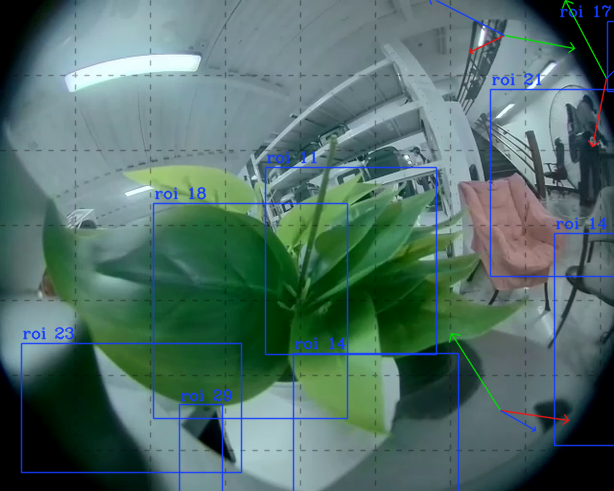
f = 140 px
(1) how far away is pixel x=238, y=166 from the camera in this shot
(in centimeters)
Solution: 327.6 cm.
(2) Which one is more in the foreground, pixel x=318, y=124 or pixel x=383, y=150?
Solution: Pixel x=383, y=150.
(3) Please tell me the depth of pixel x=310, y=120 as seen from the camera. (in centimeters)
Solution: 118.2 cm.
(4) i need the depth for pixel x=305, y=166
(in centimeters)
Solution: 137.5 cm.
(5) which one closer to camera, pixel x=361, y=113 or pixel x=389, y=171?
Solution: Pixel x=389, y=171.
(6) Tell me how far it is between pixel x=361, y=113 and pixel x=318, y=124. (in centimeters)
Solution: 49.6 cm.
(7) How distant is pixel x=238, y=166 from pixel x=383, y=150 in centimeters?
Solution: 354.9 cm.
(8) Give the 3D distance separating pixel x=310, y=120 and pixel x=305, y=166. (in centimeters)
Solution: 48.0 cm.
